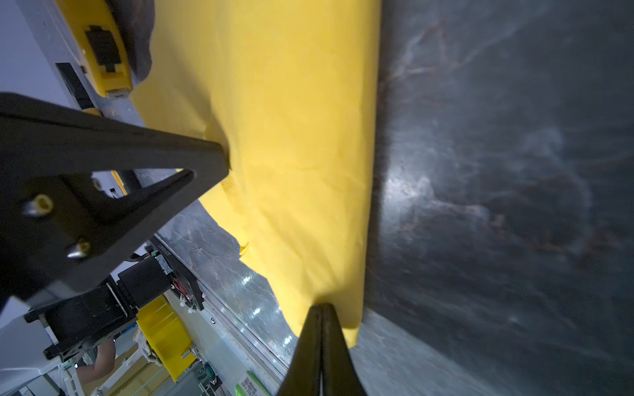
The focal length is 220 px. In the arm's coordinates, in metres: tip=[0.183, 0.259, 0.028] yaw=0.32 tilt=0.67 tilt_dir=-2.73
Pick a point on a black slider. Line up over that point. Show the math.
Black slider: pixel (102, 51)
Going straight down, the gripper lands at: (339, 289)
Error right in the image ≈ -0.160 m
Error up in the image ≈ 0.091 m
Image right, in the arm's axes = (cos(yaw), sin(yaw)) = (cos(0.32), sin(0.32)) = (0.949, 0.315)
Image up, in the arm's axes = (-sin(yaw), cos(yaw)) = (-0.315, 0.949)
Move = error right · image right + error up · image up = -0.160 · (0.949, 0.315) + 0.091 · (-0.315, 0.949) = (-0.181, 0.036) m
Goal = tip + move = (0.183, 0.259) + (-0.181, 0.036) = (0.002, 0.295) m
Distance to move = √((-0.181)² + 0.036²) = 0.185 m
Lined up before the move (within 0.02 m)? 0.185 ≥ 0.02, so no
